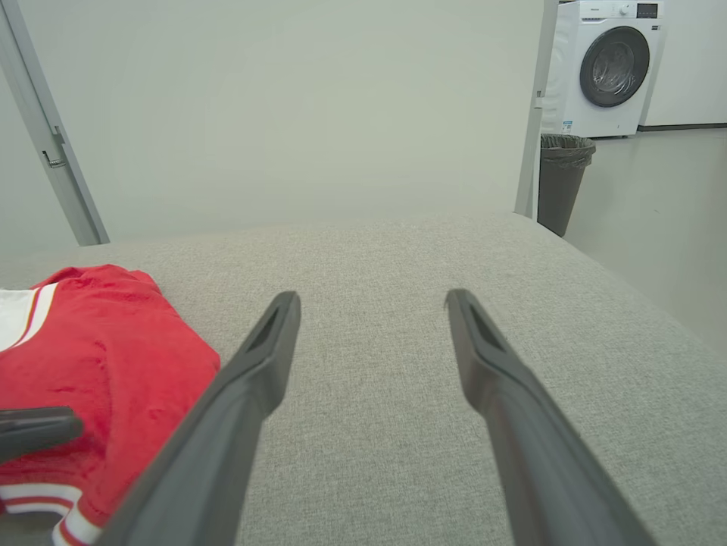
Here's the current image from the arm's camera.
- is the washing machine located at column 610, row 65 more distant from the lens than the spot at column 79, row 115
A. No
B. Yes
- B
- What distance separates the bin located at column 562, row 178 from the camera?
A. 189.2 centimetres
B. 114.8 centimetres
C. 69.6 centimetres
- B
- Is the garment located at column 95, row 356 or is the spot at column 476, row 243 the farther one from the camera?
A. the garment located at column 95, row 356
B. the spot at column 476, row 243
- B
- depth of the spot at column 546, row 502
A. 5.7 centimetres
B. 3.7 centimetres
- A
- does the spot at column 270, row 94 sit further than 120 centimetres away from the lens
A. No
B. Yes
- A
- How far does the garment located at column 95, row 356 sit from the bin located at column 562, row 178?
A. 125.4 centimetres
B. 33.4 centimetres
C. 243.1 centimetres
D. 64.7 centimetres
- A
